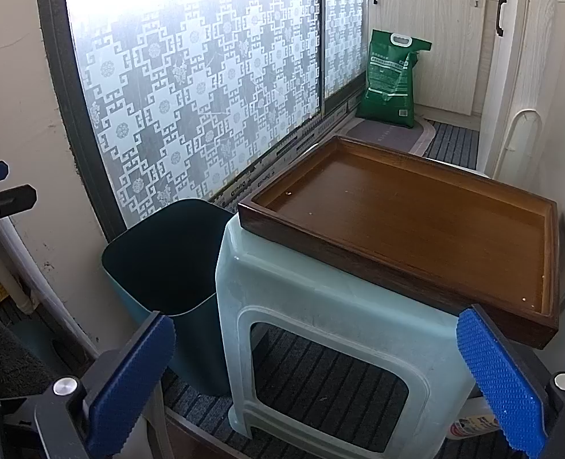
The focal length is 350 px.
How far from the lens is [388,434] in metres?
0.529

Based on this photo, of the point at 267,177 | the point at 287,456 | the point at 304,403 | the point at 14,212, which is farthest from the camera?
the point at 267,177

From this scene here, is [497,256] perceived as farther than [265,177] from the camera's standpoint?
No

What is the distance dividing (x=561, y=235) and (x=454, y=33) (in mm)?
1318

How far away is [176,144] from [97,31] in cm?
30.4

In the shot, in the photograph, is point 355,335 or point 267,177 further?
point 267,177

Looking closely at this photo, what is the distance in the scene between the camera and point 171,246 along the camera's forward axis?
0.643m

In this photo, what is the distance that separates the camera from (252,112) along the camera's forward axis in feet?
2.980

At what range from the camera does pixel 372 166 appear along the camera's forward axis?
38.0 cm

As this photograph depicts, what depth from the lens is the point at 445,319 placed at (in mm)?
228

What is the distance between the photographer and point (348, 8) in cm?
128.5

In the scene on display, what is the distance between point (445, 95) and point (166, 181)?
1.302 meters

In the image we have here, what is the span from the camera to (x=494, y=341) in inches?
3.26

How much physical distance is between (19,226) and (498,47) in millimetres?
1295

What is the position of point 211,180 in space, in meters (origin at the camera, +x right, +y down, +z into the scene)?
(-0.175, -0.119, 0.854)

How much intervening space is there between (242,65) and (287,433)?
0.790m

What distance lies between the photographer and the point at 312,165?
38.2cm

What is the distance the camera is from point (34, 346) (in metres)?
0.702

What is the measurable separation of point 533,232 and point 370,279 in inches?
7.07

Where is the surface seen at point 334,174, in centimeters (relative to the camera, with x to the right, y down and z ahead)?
(5.5, -5.9, 37.3)

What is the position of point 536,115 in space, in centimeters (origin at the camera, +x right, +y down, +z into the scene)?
(49.8, -22.2, 53.5)

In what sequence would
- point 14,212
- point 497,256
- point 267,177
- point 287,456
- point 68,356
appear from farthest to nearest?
point 267,177 > point 68,356 > point 287,456 > point 497,256 > point 14,212

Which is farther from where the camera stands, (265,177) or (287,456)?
(265,177)
